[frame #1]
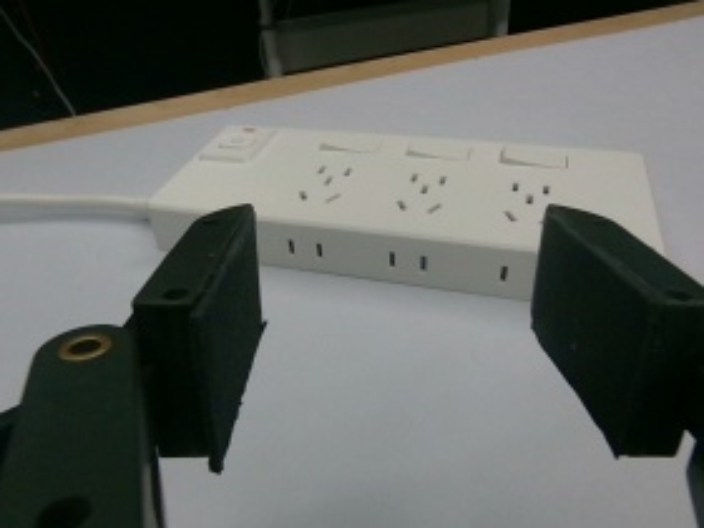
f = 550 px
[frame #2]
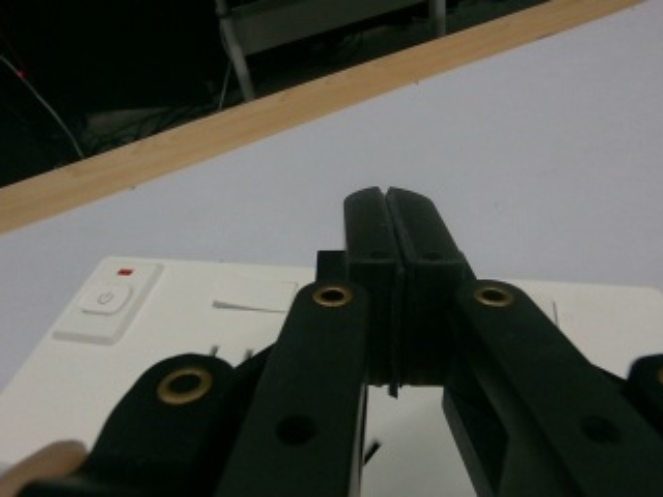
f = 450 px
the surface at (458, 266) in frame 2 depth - 8.0cm
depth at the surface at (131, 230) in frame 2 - 25.1cm
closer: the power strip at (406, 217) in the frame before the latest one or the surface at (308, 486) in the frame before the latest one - the surface at (308, 486) in the frame before the latest one
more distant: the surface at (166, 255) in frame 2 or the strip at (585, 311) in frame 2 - the surface at (166, 255) in frame 2
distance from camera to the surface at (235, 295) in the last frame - 16.5cm
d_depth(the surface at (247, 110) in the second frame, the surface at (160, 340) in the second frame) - 21.2cm
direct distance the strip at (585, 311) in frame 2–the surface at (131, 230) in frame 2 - 22.3cm
